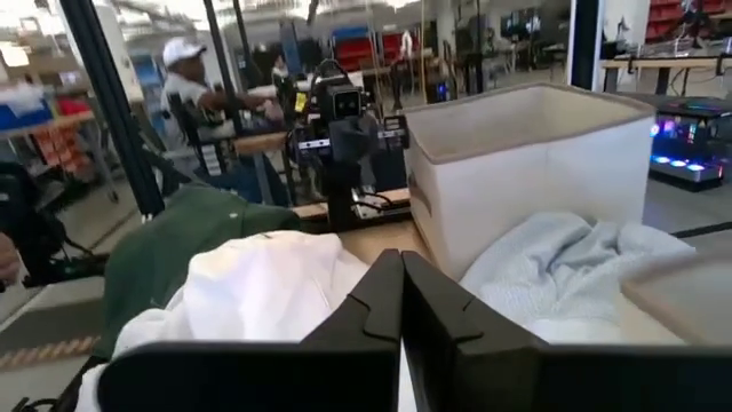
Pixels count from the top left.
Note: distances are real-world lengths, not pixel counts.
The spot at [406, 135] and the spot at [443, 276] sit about 21.1 in from each other.
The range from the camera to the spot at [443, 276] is 3.3 in.
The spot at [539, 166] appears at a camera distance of 18.2 in.
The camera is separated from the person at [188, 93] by 80.3 in.
